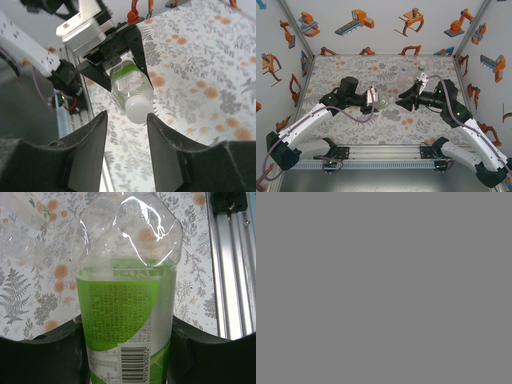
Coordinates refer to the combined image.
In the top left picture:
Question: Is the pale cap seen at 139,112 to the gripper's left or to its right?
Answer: Right, as far as I can tell.

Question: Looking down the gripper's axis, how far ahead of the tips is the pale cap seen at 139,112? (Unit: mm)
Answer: About 19 mm.

